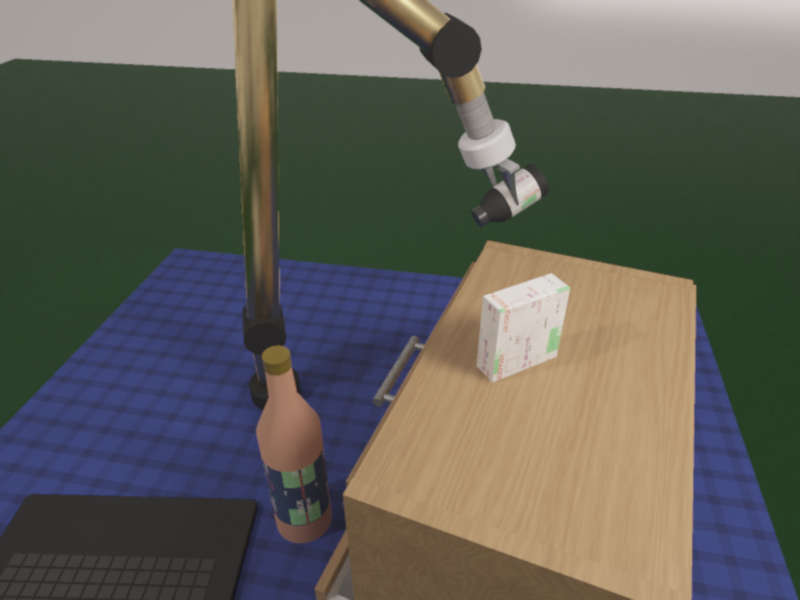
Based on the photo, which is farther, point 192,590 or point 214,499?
point 214,499

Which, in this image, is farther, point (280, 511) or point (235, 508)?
point (235, 508)

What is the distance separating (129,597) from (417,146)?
3250mm

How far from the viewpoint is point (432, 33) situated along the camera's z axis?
0.717 meters

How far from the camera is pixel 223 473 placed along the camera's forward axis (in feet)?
2.889

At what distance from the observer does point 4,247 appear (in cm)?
271.6

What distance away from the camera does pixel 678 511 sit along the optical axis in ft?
1.463

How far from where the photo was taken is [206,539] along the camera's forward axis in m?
0.781

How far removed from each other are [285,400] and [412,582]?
0.823 feet

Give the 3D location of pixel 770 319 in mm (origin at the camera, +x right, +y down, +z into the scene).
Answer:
(1408, 74, 2246)

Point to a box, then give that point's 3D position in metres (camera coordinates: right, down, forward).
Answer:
[521,326], at (0.110, 0.024, 0.533)

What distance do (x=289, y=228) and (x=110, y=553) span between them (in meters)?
2.185

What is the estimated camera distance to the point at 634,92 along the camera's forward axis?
4496 mm

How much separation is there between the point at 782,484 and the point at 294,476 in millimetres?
1551

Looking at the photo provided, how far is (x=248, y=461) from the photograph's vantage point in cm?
89.8

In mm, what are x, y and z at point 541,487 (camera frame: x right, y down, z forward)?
(111, 147, 464)

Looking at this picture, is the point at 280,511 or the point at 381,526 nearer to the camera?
the point at 381,526

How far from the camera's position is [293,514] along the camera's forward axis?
750 millimetres
